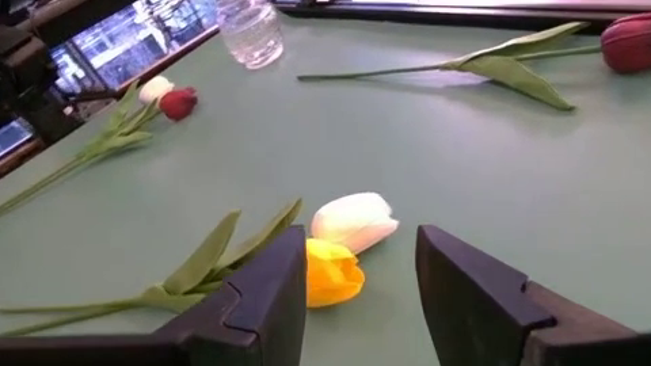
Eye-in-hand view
**Question:** Where in the image do you see a dark red tulip, and how far from the camera (in inches)? Not visible? Then just say "can't see it".
**Answer:** (646, 39), 10 in

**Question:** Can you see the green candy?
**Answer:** no

